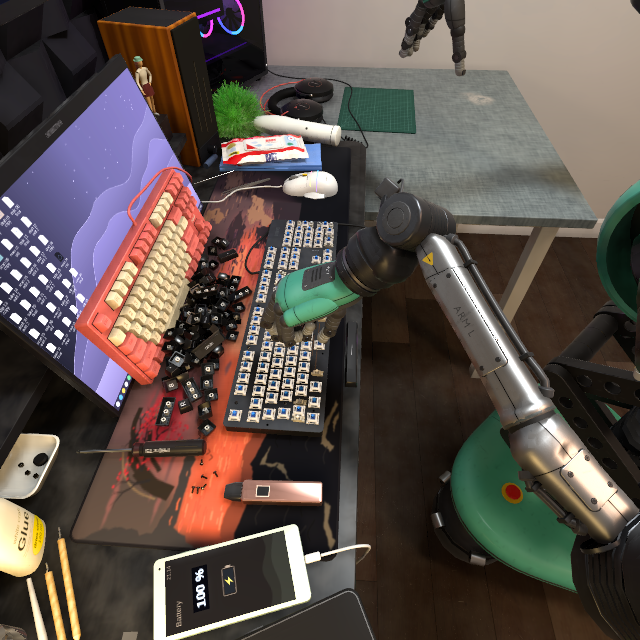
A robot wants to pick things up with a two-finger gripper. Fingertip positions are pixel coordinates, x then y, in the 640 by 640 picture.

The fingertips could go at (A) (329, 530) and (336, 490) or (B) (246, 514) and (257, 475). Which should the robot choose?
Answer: B

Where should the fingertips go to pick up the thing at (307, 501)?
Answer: [[273, 515], [276, 474]]

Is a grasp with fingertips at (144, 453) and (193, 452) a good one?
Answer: No

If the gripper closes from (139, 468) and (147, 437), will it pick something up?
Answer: Yes

